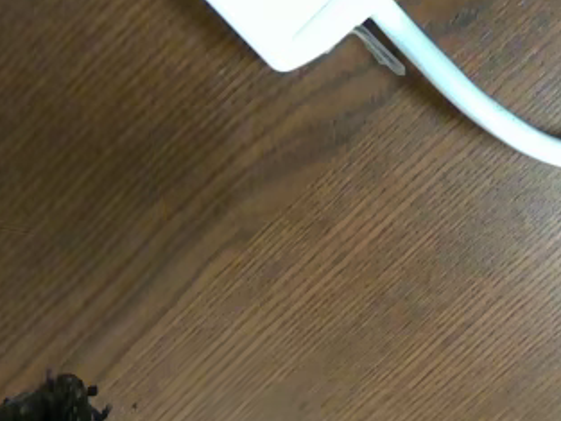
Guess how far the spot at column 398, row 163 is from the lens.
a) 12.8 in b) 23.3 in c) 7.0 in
c)

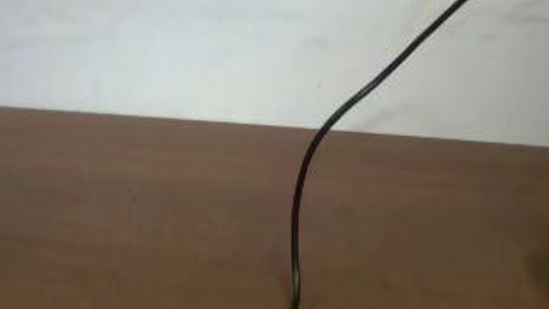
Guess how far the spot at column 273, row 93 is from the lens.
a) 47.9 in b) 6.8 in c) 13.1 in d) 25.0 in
d)

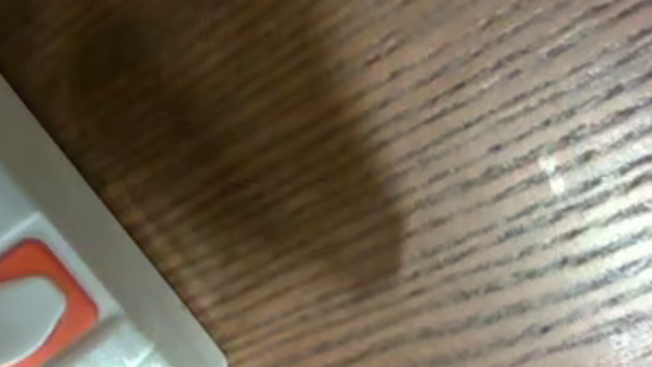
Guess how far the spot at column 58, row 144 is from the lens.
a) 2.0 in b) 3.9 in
b)

